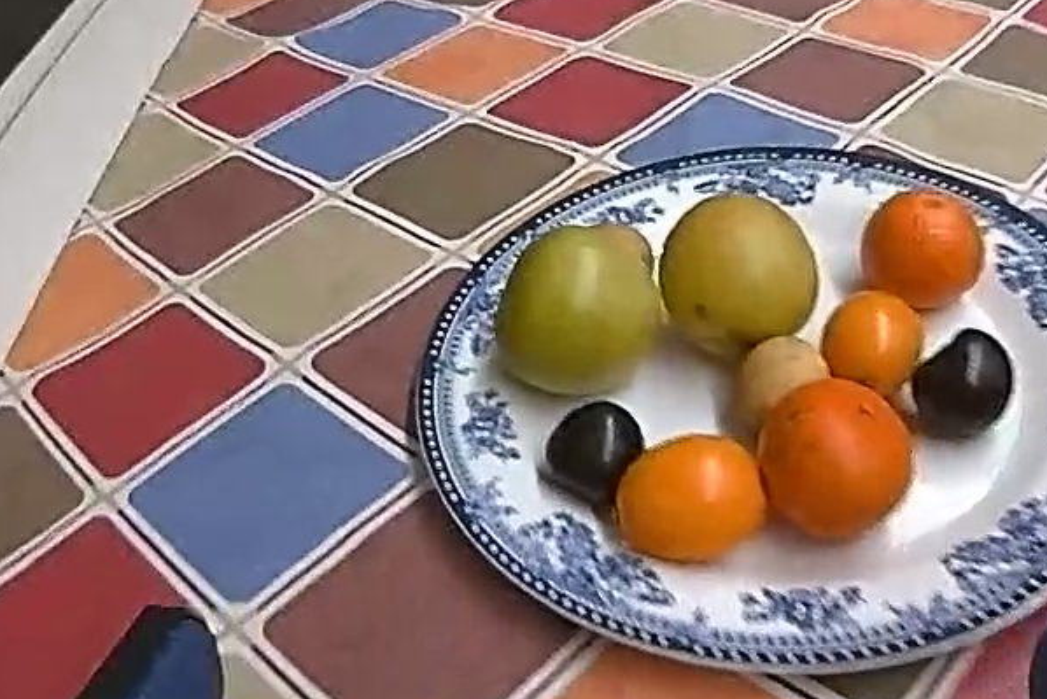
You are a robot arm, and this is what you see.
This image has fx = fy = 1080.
Right or left: which direction should I push the blue-and-white plate at pixel (1002, 521) to widen its gap from the photo's centre line? Answer: right
Relative to the blue-and-white plate at pixel (1002, 521), is steering to the right a move toward or away from it? Answer: toward
